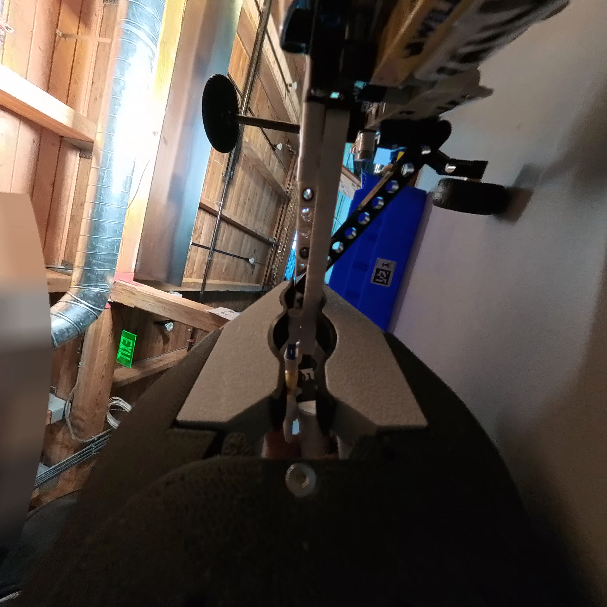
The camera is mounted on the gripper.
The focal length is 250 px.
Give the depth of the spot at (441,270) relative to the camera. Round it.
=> That's 0.2 m.
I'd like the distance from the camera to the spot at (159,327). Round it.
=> 3.9 m.
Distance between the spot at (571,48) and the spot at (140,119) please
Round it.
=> 2.6 m or so.
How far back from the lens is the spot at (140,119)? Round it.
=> Approximately 1.9 m.
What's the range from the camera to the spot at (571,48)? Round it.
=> It's roughly 0.1 m from the lens.
